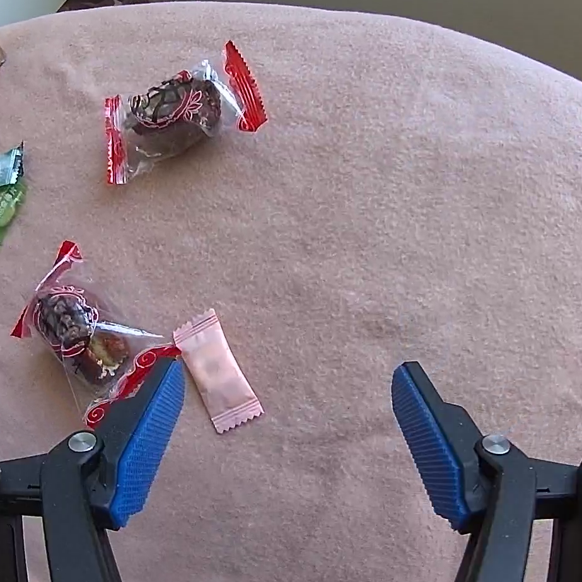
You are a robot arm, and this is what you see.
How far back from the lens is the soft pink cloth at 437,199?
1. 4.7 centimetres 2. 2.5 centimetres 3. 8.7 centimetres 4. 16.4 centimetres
4. 16.4 centimetres
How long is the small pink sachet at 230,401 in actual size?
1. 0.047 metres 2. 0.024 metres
1. 0.047 metres
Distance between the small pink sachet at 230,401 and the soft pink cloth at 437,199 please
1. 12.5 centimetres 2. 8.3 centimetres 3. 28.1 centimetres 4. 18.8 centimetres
1. 12.5 centimetres
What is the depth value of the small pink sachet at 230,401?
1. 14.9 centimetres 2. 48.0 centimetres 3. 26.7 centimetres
1. 14.9 centimetres
